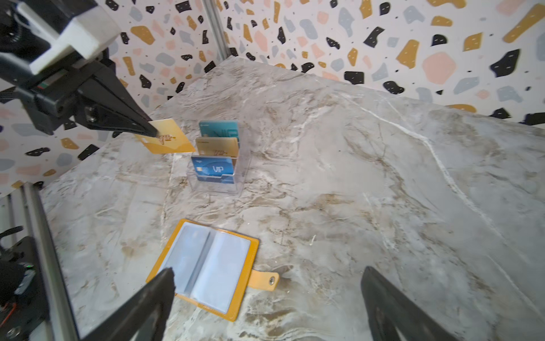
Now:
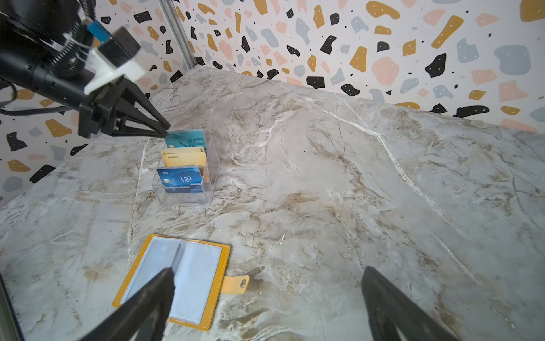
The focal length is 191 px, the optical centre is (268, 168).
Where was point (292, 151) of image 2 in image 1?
[326, 149]
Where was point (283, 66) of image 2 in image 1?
[320, 59]
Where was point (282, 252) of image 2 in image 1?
[312, 253]
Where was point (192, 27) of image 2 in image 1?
[229, 17]
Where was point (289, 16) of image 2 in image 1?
[333, 6]
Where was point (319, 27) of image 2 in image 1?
[365, 17]
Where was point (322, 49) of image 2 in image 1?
[366, 41]
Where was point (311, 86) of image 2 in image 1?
[349, 81]
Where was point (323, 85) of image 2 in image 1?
[362, 81]
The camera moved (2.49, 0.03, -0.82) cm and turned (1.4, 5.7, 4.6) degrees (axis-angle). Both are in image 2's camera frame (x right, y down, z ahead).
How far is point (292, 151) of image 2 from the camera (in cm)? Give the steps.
Match in image 1: (326, 149)
Lens distortion: small
Without the rotation = (326, 149) rotated by (-1.4, -5.7, -4.6) degrees = (304, 150)
Disparity in x = 304 - 292 = 12 px
Pixels from centre = 304 - 268 = 36 px
Depth = (focal length · move right - pixels from centre · move ahead) / disparity = (191 · 2.49 - 36 · (-0.82)) / 12 = (475.59 - (-29.52)) / 12 = 505.11 / 12 = 42.1 cm
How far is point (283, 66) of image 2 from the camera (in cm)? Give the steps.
Match in image 1: (320, 59)
Lens distortion: small, but non-square pixels can throw off triangulation
Depth ≈ 58.0 cm
